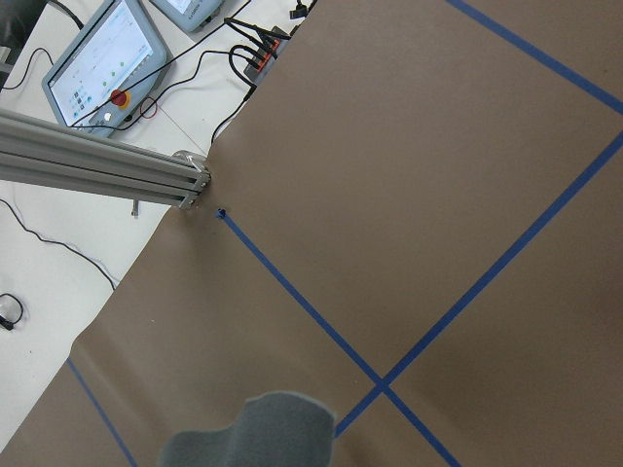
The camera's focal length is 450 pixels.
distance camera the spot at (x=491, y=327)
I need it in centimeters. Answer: 49.5 centimeters
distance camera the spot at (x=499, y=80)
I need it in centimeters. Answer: 50.3 centimeters
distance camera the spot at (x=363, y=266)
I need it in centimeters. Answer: 56.1 centimeters
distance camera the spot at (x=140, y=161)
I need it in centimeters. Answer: 54.8 centimeters
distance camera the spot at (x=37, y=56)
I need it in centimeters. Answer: 104.1 centimeters
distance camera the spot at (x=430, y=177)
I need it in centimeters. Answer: 53.1 centimeters
